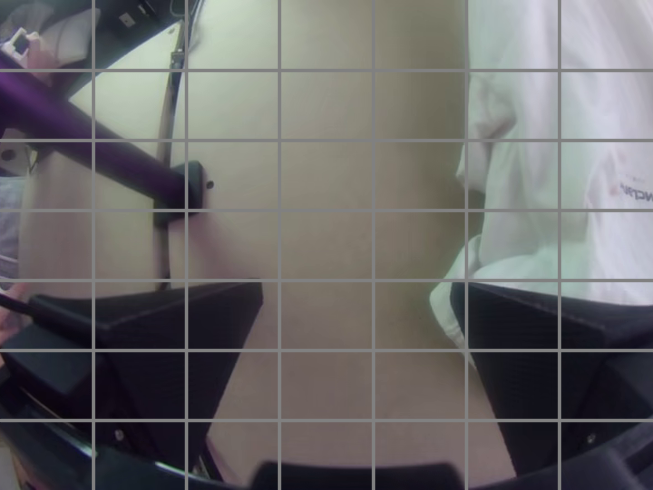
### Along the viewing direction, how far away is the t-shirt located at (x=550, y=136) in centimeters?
12.7

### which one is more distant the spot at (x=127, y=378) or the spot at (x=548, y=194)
spot at (x=548, y=194)

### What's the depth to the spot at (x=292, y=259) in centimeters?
20.5

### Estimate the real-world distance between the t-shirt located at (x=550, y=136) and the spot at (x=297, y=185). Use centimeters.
16.3

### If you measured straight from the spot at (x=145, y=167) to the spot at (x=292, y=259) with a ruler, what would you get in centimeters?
12.1

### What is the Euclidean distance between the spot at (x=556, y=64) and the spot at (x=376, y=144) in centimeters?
13.4

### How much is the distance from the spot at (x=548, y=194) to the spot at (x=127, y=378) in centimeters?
18.0

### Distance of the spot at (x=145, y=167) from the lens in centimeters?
18.4

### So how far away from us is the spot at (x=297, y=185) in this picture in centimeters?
21.3

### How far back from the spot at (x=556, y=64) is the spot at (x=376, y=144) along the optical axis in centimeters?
7.9

